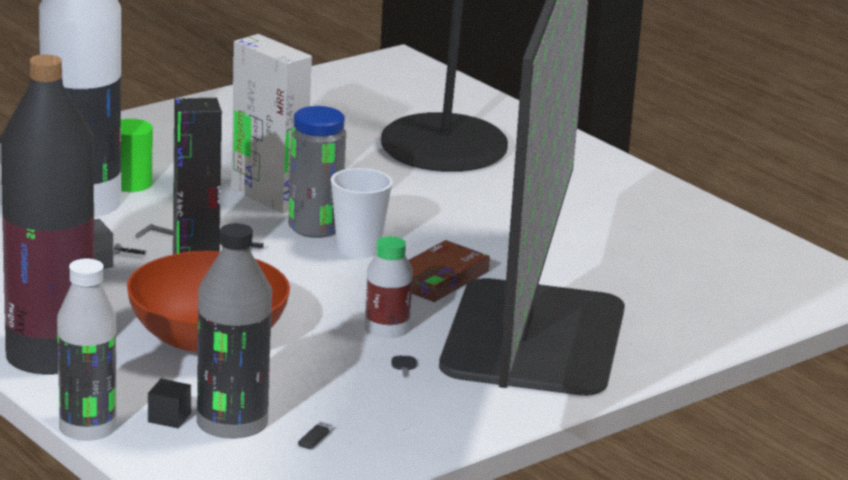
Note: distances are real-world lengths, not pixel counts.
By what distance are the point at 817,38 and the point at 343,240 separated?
141.88 inches

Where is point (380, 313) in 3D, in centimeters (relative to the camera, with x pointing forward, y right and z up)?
(245.0, -4.4, -7.5)

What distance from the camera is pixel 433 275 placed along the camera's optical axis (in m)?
2.552

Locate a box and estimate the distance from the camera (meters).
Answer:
[266, 116], 2.696 meters

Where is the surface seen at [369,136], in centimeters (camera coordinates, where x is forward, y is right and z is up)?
(294.0, -6.6, 12.6)

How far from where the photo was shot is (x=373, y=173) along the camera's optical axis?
8.666 ft

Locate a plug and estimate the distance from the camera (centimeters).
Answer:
(315, 435), 226.0 centimeters

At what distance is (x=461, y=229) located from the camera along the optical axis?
106.69 inches

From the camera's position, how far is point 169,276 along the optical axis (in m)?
2.480

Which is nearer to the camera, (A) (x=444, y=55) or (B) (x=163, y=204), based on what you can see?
(B) (x=163, y=204)

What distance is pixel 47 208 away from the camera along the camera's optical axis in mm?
2278

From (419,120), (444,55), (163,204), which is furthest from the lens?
(444,55)

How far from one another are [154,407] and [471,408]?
30.7 cm

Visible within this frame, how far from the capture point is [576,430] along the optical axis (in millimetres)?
2327

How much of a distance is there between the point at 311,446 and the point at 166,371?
204 millimetres

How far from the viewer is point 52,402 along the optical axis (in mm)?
2305

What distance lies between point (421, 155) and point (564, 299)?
0.381m

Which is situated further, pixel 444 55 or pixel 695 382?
pixel 444 55

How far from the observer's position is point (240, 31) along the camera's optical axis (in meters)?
5.858
